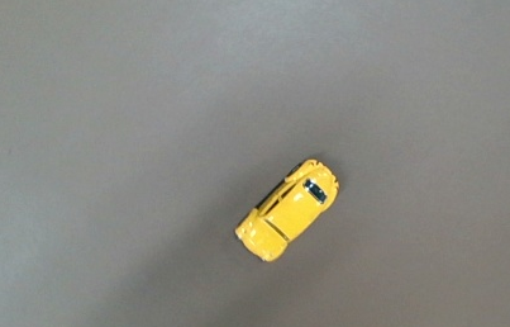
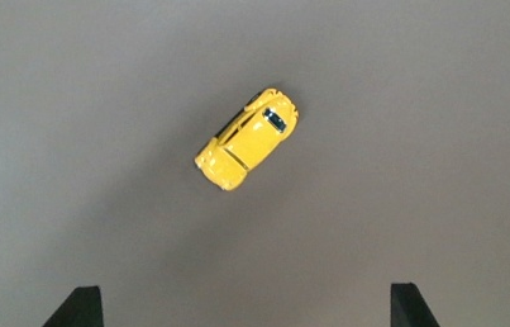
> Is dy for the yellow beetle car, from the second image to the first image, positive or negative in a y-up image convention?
negative
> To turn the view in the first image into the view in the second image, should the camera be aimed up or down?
down
